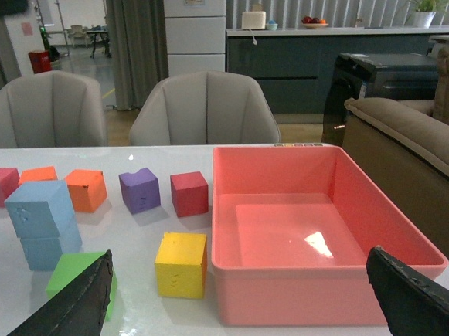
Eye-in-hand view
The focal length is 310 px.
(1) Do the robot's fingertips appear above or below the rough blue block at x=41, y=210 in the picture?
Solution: Below.
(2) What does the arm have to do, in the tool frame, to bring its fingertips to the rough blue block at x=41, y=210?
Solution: 22.1 cm to the left, 15.7 cm down, 25.9 cm forward.
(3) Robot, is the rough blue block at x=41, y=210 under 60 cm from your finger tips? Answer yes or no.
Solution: Yes.
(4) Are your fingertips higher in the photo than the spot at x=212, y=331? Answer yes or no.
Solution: Yes.
